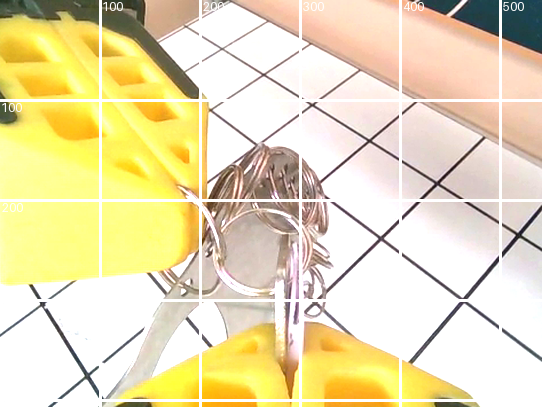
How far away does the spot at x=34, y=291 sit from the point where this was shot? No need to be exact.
Roughly 49 cm.

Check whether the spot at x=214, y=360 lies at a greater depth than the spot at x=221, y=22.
no

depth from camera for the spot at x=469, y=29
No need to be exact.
Maybe 50 cm.

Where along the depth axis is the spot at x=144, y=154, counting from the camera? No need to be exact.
The spot at x=144, y=154 sits about 9 cm away.

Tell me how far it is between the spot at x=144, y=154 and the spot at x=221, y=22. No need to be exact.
I get 73 cm.

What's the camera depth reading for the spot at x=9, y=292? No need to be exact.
Looks like 49 cm.

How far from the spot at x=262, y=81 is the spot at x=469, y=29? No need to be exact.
approx 28 cm

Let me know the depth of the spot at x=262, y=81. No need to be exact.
65 cm from the camera.

